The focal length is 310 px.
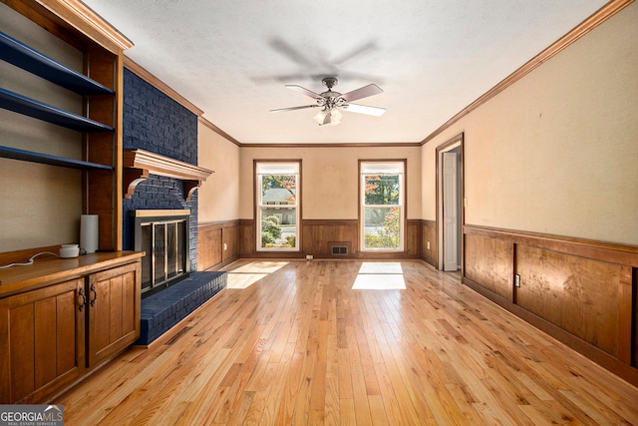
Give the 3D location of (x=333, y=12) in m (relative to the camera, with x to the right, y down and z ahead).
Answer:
(0.11, -1.48, 2.27)

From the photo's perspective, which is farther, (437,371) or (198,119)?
(198,119)

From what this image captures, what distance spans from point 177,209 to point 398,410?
136 inches

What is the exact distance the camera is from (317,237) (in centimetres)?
699

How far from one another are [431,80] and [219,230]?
431 centimetres

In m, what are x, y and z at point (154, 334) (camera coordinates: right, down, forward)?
(-1.42, 1.05, 2.66)

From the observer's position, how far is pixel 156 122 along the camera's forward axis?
3.54 metres

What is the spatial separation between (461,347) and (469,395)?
70 cm

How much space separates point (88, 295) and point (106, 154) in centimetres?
117

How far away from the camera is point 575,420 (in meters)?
1.69

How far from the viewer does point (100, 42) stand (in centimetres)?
233

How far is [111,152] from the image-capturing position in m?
2.54

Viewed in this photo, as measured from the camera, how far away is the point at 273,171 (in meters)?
7.05

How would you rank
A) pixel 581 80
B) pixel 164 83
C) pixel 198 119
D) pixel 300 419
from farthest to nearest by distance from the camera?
pixel 198 119
pixel 164 83
pixel 581 80
pixel 300 419

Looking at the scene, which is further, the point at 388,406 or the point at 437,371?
the point at 437,371

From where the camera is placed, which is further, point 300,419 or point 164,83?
point 164,83

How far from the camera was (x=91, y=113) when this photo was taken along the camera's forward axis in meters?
2.53

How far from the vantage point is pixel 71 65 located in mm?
2428

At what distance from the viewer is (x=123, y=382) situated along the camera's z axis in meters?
2.08

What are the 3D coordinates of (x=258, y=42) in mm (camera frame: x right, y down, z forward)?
(-525, -1485, 2684)

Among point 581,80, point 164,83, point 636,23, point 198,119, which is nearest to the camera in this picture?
point 636,23

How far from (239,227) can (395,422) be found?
5796mm

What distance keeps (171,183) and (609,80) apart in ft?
14.3
